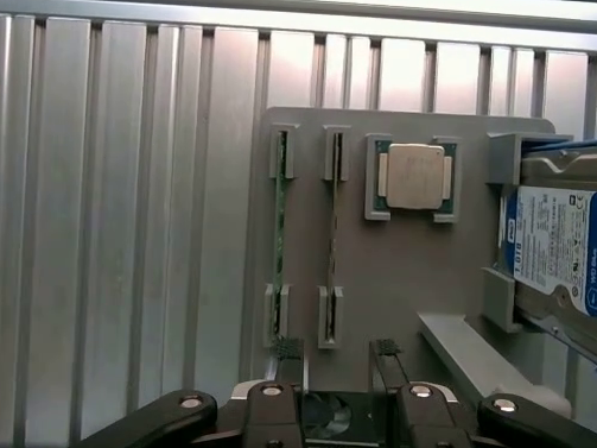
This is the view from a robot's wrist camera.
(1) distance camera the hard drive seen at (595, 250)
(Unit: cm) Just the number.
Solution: 21.8
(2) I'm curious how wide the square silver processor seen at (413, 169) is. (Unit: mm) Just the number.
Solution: 40
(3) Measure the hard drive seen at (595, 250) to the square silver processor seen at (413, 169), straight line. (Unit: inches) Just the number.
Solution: 4.8
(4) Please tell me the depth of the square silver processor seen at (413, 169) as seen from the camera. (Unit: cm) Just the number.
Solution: 31.4
